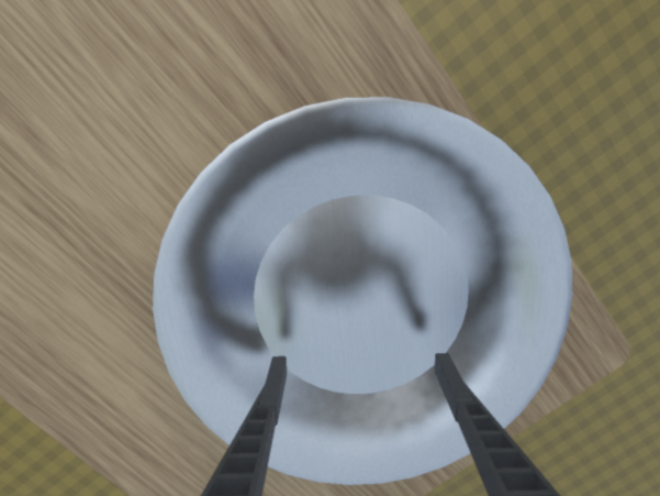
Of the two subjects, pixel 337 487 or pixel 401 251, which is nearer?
pixel 401 251

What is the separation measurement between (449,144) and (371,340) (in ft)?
0.31

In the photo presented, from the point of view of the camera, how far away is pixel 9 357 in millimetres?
194

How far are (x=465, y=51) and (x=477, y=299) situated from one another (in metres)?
0.11

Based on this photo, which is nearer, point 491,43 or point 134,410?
point 491,43

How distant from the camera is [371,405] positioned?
0.20 m

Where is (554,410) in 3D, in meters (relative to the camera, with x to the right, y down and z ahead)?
(0.119, 0.086, 0.211)

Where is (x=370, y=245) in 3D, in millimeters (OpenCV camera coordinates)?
(18, -1, 178)

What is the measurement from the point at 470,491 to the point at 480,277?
131 millimetres

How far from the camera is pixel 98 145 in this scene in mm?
167

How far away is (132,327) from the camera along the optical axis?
0.19 meters

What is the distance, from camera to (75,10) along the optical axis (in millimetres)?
153

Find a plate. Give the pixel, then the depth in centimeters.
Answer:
(362,285), 18.4 centimeters

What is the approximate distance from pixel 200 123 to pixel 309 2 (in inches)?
2.50

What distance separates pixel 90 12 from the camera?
154 mm

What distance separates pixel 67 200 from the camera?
0.17 metres

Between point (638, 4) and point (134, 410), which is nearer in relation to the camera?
point (638, 4)

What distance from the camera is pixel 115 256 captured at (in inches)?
7.12
